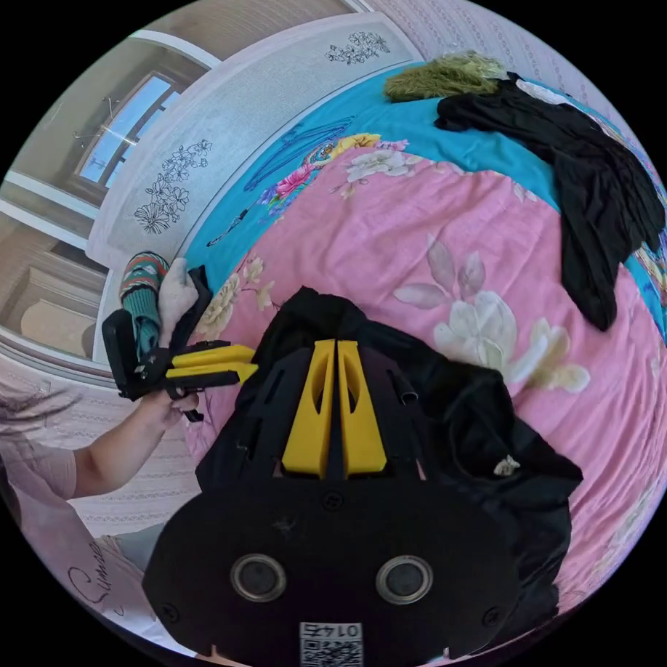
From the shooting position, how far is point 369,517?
0.125ft

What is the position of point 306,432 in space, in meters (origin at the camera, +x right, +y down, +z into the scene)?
(-0.010, 0.035, 0.066)

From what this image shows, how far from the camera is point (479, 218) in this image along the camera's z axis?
6.93 inches

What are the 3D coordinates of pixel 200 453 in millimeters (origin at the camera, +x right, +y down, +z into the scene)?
(-296, 263, 348)

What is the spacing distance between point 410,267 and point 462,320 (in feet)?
0.266

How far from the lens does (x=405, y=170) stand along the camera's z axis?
25.3cm

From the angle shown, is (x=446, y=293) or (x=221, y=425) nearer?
(x=446, y=293)

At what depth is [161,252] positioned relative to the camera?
2.159ft

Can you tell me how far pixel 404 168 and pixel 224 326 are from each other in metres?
0.444

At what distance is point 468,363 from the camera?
0.152 meters

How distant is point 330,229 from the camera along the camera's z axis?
0.952 feet

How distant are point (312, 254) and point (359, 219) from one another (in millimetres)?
86

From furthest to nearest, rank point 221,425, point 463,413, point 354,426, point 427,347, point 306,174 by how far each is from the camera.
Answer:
point 306,174
point 221,425
point 427,347
point 463,413
point 354,426

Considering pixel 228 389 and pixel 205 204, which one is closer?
pixel 228 389

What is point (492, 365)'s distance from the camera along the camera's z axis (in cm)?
14.9

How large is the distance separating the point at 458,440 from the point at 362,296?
0.180 metres

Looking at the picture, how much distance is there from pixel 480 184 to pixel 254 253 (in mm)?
435

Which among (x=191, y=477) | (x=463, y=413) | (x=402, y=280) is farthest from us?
(x=191, y=477)

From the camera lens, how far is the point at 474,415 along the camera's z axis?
0.459 feet

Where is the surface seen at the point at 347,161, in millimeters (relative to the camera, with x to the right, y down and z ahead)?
(28, -352, 333)

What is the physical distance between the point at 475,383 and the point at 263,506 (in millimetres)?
166

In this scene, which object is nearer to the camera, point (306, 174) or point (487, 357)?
point (487, 357)

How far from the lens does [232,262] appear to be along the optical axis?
48.0 centimetres
